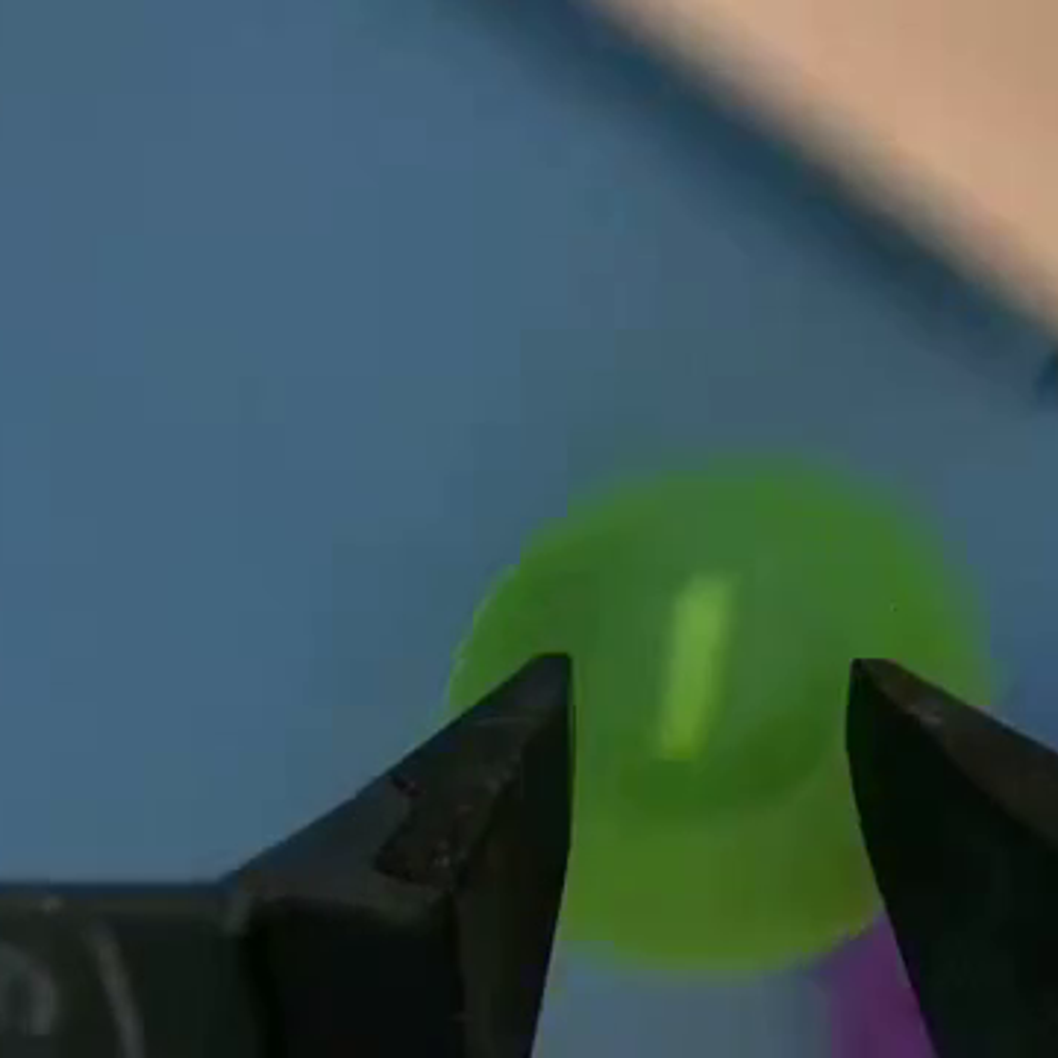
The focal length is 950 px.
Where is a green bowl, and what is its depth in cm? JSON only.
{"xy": [736, 577], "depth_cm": 23.2}
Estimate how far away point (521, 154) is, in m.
0.216
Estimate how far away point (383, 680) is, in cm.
23.3
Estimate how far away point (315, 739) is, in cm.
23.5
